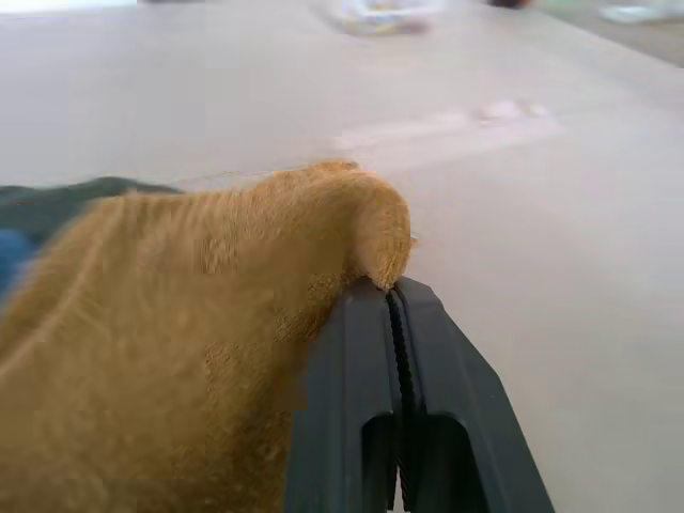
If I'm looking through this camera, how far away is the mustard sock at <204, 352>?
From where the picture was taken, the mustard sock at <204, 352> is about 9.8cm away.
does the surface at <186, 251> sit closer to the lens than the surface at <95, 442> does
Write 1 for yes and 0 for no.
0
Estimate the camera's range to the surface at <271, 317>.
The distance from the camera to the surface at <271, 317> is 9.7cm.
In terms of distance to the camera, which is greater: the surface at <290, 188> or the surface at <429, 117>?
Of the surface at <290, 188> and the surface at <429, 117>, the camera is farther from the surface at <429, 117>.
